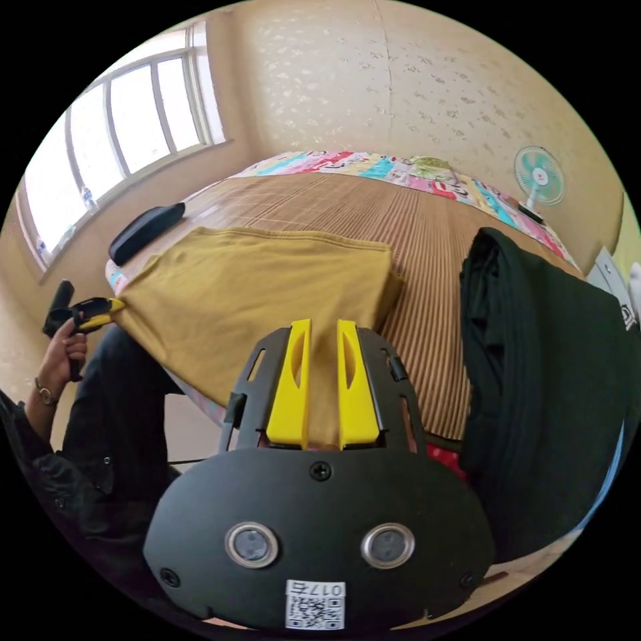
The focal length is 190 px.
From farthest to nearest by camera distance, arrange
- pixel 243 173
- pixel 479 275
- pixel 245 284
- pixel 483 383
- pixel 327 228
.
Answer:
1. pixel 243 173
2. pixel 327 228
3. pixel 245 284
4. pixel 479 275
5. pixel 483 383

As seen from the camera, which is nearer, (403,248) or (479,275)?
(479,275)

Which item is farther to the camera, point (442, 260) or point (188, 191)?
point (188, 191)

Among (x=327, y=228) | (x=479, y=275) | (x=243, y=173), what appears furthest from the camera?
(x=243, y=173)

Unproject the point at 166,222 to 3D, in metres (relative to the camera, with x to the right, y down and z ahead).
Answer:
(-0.642, -0.443, 0.554)

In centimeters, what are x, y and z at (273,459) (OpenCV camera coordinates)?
(-1.4, 3.9, 4.7)

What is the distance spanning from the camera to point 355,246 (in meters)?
0.334

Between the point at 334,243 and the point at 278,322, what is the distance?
0.213 meters

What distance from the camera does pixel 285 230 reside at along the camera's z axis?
40.4 centimetres

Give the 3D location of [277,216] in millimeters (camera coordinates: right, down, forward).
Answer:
(-117, -311, 460)

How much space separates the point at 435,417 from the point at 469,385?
6.9cm

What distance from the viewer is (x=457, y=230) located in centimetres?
39.2

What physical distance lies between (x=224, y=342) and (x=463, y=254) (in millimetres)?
502

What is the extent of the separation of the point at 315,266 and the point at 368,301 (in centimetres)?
11.5

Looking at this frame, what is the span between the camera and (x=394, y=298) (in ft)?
0.875

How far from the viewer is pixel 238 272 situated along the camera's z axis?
29.8 cm

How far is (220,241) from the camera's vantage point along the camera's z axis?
1.278 ft

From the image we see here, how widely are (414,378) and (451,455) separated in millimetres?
104

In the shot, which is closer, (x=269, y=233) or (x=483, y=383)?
(x=483, y=383)

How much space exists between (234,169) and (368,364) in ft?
7.078

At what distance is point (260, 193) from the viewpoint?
610mm

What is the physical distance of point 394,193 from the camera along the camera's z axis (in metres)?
0.549

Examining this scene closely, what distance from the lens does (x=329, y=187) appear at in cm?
58.3
